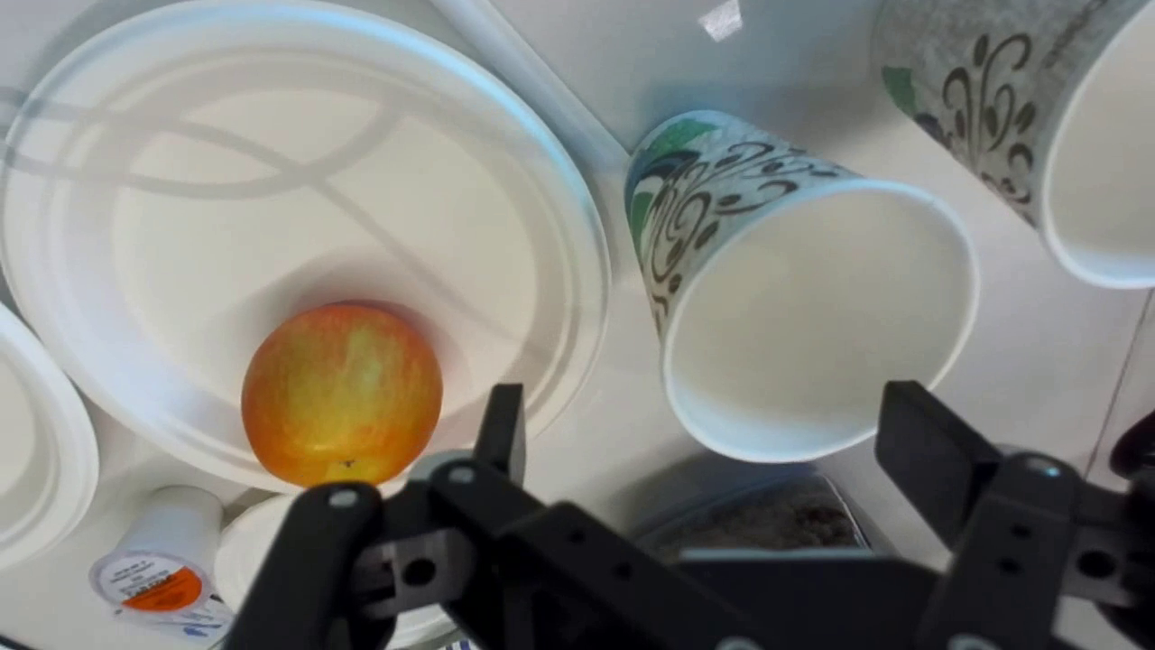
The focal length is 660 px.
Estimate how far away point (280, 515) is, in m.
0.339
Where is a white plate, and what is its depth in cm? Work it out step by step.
Position in the image: (452, 180)
Endpoints: (17, 303), (572, 161)
Span in pixels = √((572 - 17)² + (303 - 161)²) = 573 px
Physical span ≈ 21.7 cm
Depth = focal length × physical span / span in pixels = 660 × 21.7 / 573 = 25.0 cm
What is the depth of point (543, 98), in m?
0.241
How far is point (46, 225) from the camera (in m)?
0.239
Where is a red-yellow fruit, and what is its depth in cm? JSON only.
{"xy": [347, 393], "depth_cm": 24.4}
